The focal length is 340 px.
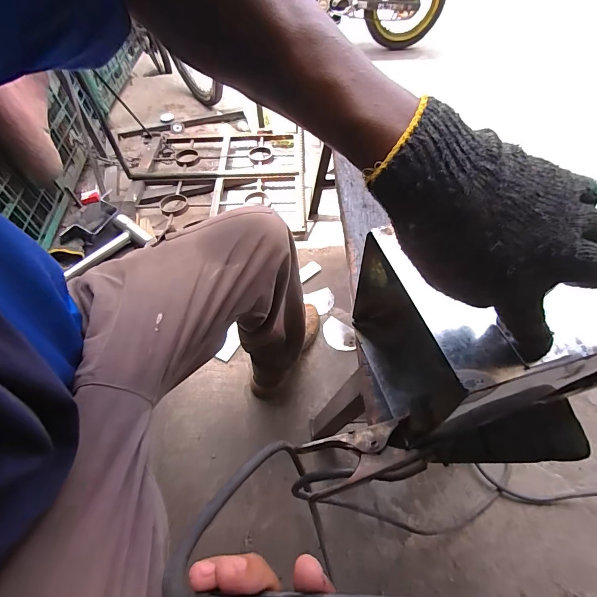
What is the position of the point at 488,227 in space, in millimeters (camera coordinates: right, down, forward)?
(103, -38, 183)

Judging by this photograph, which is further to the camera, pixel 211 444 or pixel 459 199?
pixel 211 444

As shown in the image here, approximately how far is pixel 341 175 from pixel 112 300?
496 mm

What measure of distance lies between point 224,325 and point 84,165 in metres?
1.341

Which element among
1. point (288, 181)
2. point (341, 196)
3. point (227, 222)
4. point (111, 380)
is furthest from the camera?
point (288, 181)

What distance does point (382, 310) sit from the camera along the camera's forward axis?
1.568ft

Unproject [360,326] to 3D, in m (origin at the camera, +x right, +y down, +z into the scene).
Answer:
(0.087, 0.039, 0.473)

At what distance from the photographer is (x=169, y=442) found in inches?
30.63

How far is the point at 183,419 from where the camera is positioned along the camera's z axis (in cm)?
80.3

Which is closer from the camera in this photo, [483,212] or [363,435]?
[483,212]

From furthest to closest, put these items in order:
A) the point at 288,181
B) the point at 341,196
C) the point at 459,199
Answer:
the point at 288,181
the point at 341,196
the point at 459,199

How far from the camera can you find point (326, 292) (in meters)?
1.015

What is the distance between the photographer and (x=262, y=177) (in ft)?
4.216

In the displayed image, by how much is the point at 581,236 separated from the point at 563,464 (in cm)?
78.2

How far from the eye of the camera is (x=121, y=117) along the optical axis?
1.621 meters

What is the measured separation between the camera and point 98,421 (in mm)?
311

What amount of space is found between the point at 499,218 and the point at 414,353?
1.027ft

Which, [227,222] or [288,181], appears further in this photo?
[288,181]

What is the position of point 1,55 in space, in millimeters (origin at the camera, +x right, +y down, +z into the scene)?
(-156, -128, 177)

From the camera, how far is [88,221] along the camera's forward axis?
75.8 cm

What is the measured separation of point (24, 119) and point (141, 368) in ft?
3.229

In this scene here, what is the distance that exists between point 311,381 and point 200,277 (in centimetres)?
52.8

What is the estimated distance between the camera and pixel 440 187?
0.584ft
